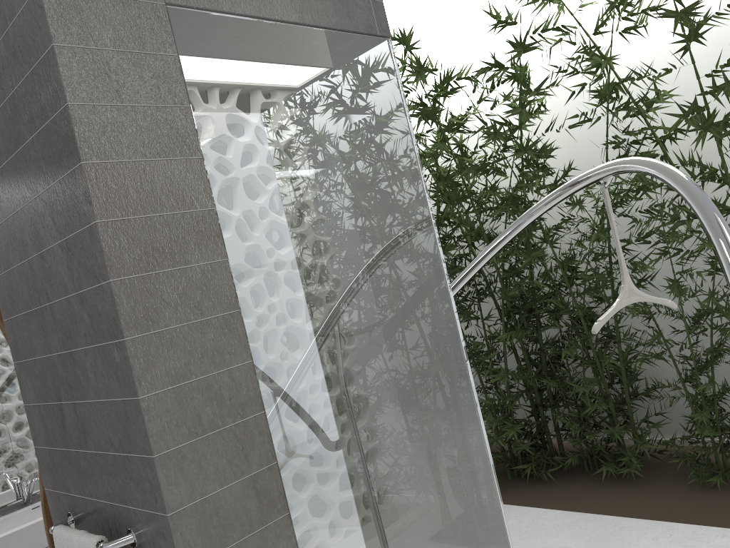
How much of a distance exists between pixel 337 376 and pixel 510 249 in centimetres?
291

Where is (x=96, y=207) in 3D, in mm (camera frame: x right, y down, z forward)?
(-593, -146, 1396)

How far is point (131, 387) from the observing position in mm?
1410

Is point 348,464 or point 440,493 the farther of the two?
point 440,493

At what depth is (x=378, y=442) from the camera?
1.88 metres

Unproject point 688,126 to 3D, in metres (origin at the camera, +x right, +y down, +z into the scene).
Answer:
(1.76, -0.80, 3.45)

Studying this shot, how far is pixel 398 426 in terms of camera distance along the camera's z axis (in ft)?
6.39

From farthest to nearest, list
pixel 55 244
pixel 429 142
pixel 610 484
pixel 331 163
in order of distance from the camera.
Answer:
pixel 429 142 → pixel 610 484 → pixel 331 163 → pixel 55 244

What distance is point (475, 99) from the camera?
5.37 meters

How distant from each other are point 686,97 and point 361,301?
3450mm

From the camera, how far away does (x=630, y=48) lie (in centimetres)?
446

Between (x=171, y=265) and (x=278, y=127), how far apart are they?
1.79ft

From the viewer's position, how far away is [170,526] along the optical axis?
4.58 feet

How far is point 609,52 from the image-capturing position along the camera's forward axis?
456cm

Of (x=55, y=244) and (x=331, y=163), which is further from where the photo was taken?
(x=331, y=163)

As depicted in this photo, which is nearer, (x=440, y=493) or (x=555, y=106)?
(x=440, y=493)

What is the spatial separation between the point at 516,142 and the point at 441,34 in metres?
1.87

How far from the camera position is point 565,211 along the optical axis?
197 inches

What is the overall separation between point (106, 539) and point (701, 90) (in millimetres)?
3598

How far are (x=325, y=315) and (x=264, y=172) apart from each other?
44 centimetres

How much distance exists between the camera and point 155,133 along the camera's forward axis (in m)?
1.53

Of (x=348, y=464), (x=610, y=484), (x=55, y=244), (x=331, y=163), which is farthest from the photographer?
(x=610, y=484)

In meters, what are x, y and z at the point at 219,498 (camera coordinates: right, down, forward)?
(-0.34, 0.53, 1.49)
